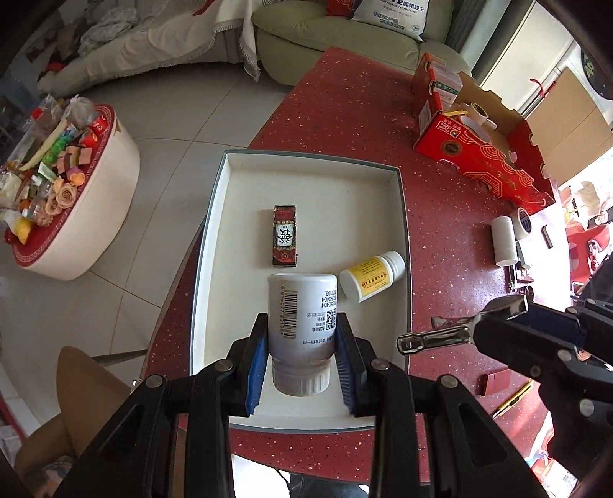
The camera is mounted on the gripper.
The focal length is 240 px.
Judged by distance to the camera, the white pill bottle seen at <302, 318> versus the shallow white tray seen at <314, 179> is closer.
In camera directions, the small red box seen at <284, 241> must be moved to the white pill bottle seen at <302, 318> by 1.7 cm right, 4.4 cm down and 14.4 cm back.
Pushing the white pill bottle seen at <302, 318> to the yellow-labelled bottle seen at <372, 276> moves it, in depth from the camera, farther
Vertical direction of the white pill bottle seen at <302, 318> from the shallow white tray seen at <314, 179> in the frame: down
